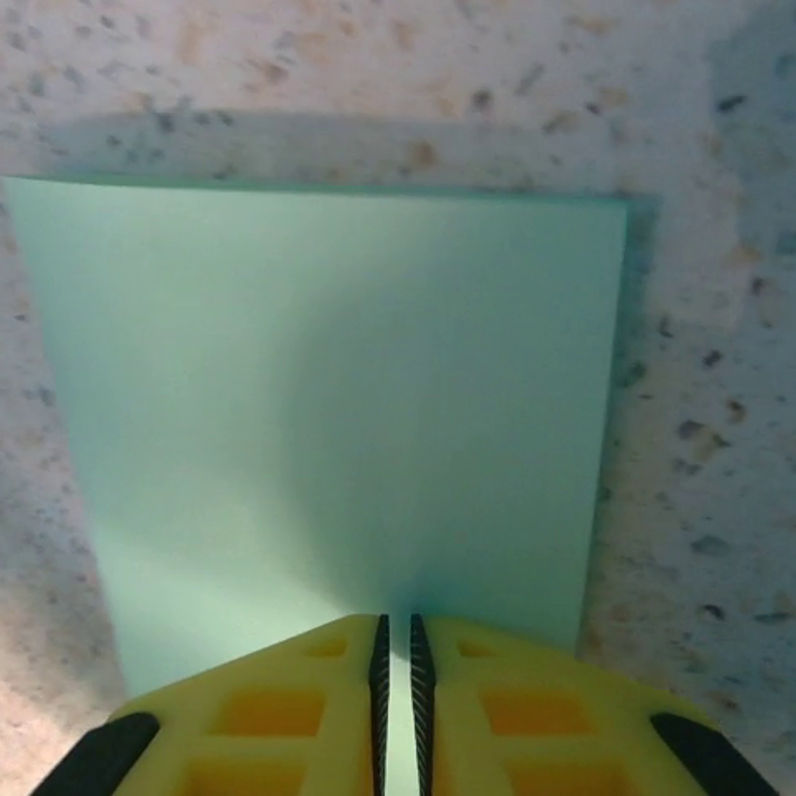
The vertical component of the mint-green paper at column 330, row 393's offset from the gripper axis, in the wrist image, is 3 centimetres up.
In the left-right direction, the mint-green paper is displaced from the claw by 1 centimetre left.
